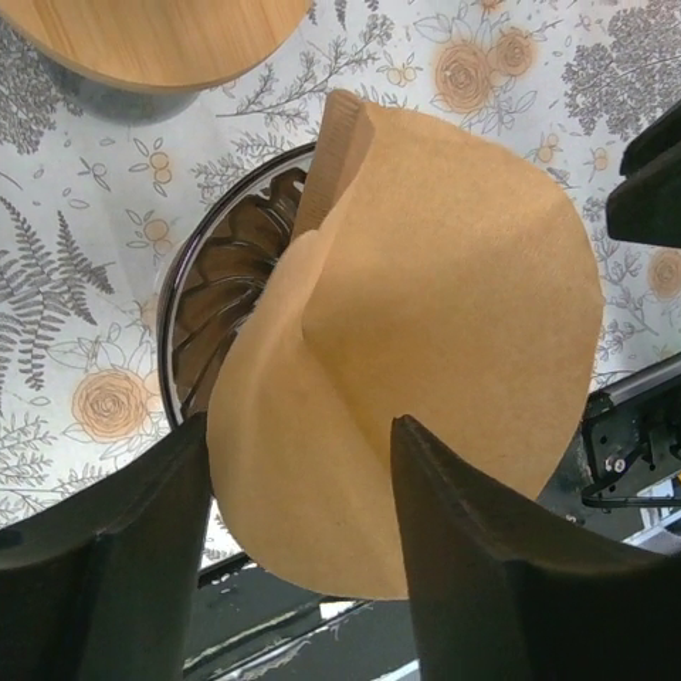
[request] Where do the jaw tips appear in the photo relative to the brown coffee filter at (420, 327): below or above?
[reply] below
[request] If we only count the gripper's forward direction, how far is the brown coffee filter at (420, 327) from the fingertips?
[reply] 0.013 meters
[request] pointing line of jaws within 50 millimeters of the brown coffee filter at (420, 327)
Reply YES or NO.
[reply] YES
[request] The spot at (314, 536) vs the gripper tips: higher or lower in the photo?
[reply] lower
